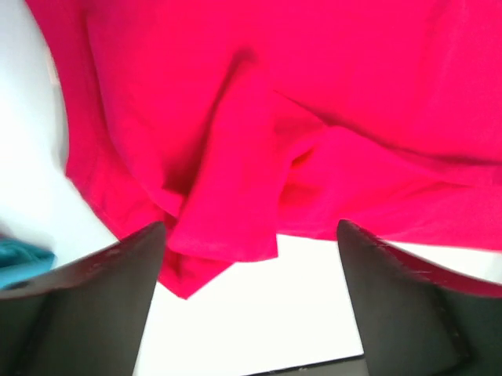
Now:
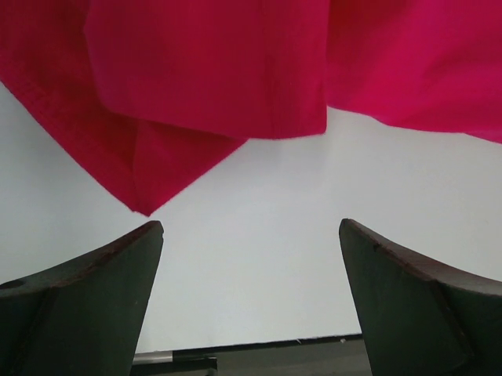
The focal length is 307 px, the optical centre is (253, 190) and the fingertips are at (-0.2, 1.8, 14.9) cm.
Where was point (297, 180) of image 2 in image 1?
[265, 274]
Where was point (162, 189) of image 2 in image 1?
[195, 287]
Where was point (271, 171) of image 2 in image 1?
[250, 272]
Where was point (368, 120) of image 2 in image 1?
[304, 238]
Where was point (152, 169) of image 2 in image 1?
[190, 277]
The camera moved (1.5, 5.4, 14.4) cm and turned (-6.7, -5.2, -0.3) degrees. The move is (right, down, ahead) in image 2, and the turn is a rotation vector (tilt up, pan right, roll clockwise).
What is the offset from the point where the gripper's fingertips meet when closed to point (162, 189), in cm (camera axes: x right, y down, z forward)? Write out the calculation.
Same point in image 1: (195, 287)
Lens distortion: small
With the camera's turn undone = (195, 287) rotated by (6.7, 5.2, 0.3) degrees = (224, 248)
Parallax in x = 224 − 162 = 62 px
Pixels from centre = 224 − 253 = -29 px
Depth = (focal length × move right − pixels from centre × move ahead) / parallax = (307 × 1.5 − (-29) × 14.4) / 62 = (460.5 − (-417.6)) / 62 = 878.1 / 62 = 14.2 cm
Right of the camera = (x − centre x) × depth / focal length = (162 − 253) × 14.2 / 307 = -4.2 cm
Down from the camera = (y − centre y) × depth / focal length = (189 − 190) × 14.2 / 307 = 0.0 cm
Offset = (right, down, depth) − fingertips = (-4.2, 0.0, 14.2) − (-0.2, 1.8, 14.9) = (-4.0, -1.8, -0.7) cm
Between the fingers? maybe
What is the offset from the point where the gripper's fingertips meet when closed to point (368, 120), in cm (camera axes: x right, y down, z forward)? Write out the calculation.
Same point in image 1: (304, 238)
Lens distortion: small
With the camera's turn undone = (304, 238) rotated by (6.7, 5.2, 0.3) degrees = (332, 203)
Parallax in y = 203 − 120 = 83 px
Pixels from centre = 203 − 190 = 13 px
Depth = (focal length × move down − pixels from centre × move ahead) / parallax = (307 × 5.4 − 13 × 14.4) / 83 = (1657.8 − 187.2) / 83 = 1470.6 / 83 = 17.7 cm
Right of the camera = (x − centre x) × depth / focal length = (368 − 253) × 17.7 / 307 = 6.6 cm
Down from the camera = (y − centre y) × depth / focal length = (120 − 190) × 17.7 / 307 = -4.0 cm
Offset = (right, down, depth) − fingertips = (6.6, -4.0, 17.7) − (-0.2, 1.8, 14.9) = (6.8, -5.8, 2.8) cm
Between the fingers? no
